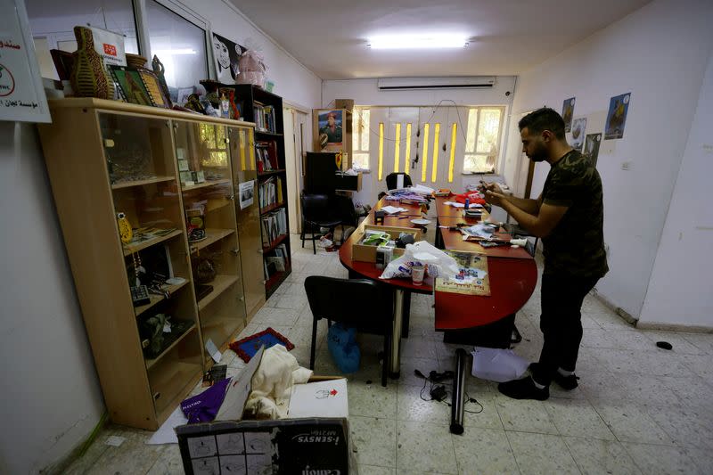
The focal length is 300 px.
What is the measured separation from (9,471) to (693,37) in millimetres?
4972

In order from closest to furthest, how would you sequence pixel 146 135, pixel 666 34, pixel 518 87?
pixel 146 135, pixel 666 34, pixel 518 87

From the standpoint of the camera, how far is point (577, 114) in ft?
12.7

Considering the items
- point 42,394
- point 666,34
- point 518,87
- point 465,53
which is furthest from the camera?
point 518,87

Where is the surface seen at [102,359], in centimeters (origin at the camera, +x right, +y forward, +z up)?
(-141, 169, -68)

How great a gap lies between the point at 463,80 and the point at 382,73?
5.42 feet

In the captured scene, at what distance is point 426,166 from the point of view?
22.1ft

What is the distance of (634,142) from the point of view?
113 inches

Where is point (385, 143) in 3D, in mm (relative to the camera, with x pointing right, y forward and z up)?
(647, 6785, 2089)

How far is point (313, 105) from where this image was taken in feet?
19.8

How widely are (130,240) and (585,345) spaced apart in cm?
336

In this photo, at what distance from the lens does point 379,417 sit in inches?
72.4

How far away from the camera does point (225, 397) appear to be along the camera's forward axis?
1.37 metres

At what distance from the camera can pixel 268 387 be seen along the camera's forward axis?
4.37 ft

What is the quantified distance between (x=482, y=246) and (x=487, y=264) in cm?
40

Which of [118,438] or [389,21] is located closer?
[118,438]

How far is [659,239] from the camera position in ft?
8.54

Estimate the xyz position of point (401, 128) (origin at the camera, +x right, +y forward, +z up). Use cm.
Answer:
(98, 664, 237)

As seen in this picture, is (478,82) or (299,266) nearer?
(299,266)

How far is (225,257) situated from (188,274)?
2.13 feet

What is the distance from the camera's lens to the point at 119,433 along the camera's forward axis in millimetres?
1729

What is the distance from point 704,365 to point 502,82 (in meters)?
5.52

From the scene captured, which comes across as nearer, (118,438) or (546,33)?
(118,438)
